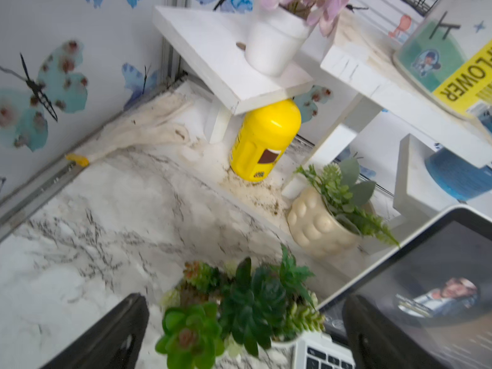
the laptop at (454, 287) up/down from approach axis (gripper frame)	2.9 in down.
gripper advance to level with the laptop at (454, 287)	2.6 in.
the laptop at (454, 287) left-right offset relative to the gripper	7.4 in to the right.
